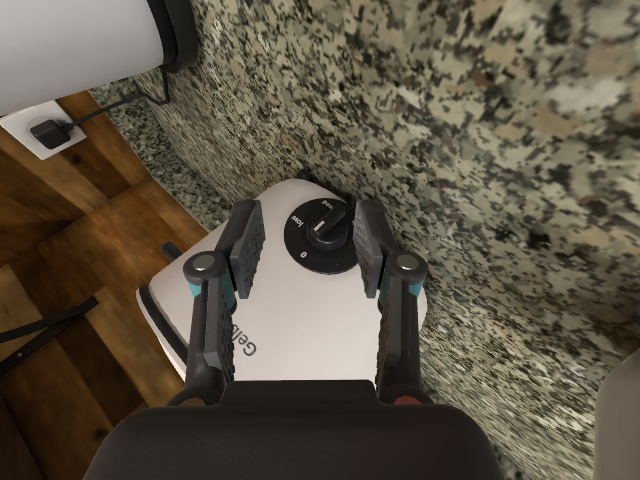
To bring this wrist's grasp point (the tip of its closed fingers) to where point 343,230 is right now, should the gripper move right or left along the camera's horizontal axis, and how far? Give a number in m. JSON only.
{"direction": "right", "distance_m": 0.024}

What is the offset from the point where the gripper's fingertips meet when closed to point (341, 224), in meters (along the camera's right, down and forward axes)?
(0.023, -0.010, 0.086)

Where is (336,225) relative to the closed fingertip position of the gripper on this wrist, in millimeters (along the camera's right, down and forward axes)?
(19, -9, 85)

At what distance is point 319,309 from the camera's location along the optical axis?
0.21m

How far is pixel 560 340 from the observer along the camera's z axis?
201 millimetres

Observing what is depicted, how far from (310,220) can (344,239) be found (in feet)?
0.10

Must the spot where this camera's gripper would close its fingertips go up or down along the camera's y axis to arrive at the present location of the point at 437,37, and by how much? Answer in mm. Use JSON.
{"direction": "up", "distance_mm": 91}

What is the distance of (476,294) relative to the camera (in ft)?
0.77

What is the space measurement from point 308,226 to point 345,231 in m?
0.03

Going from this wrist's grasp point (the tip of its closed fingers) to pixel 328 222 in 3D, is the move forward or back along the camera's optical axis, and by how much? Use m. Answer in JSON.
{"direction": "forward", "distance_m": 0.073}

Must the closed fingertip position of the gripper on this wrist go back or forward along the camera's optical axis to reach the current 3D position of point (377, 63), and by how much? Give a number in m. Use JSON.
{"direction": "forward", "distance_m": 0.022}

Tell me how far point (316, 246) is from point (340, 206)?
1.45 inches

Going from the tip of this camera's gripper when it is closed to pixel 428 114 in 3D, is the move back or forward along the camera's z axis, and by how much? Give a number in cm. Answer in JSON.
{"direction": "forward", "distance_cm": 2.1}

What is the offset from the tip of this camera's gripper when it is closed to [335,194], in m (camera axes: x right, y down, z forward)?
(0.021, -0.044, 0.150)

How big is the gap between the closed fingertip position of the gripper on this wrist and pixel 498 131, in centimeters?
10.6

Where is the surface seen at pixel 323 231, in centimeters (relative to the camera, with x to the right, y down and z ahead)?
(0.3, -0.6, 20.8)

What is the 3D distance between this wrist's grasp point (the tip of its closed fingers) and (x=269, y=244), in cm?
10.0

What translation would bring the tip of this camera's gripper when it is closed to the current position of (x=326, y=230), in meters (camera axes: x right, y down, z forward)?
(0.010, -0.005, 0.076)

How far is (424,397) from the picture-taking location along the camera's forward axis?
65 millimetres

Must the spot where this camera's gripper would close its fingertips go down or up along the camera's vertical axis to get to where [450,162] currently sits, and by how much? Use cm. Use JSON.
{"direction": "up", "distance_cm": 4.4}
